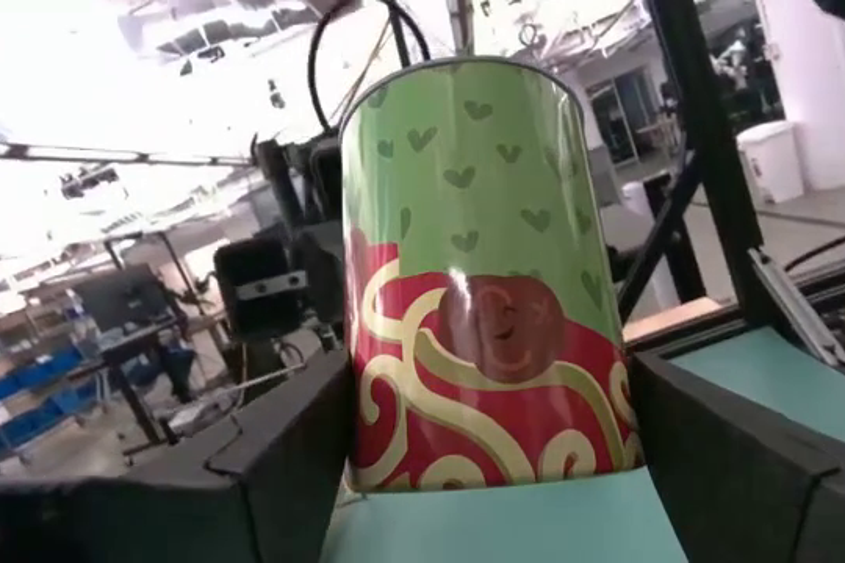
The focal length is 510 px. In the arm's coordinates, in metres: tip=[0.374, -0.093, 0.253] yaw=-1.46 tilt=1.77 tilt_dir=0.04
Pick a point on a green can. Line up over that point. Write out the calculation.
Green can: at (482, 282)
Spot straight below the gripper: (494, 374)
Offset right in the image ~ 0.004 m
Offset up in the image ~ -0.017 m (measured in the arm's xy plane; from this camera angle, the point appears above the landing spot)
Image right, in the arm's axes = (cos(yaw), sin(yaw)) = (cos(-1.46), sin(-1.46)) = (0.111, -0.994)
Image up, in the arm's axes = (-sin(yaw), cos(yaw)) = (0.994, 0.111)
Move = offset right * image right + offset up * image up = 0.004 * (0.111, -0.994) + (-0.017) * (0.994, 0.111) = (-0.016, -0.006) m
New position = tip + move = (0.374, -0.093) + (-0.016, -0.006) = (0.358, -0.099) m
Length of the move = sqrt((-0.016)**2 + (-0.006)**2) = 0.017 m
Lined up already (within 0.02 m)? 0.017 < 0.02, so yes
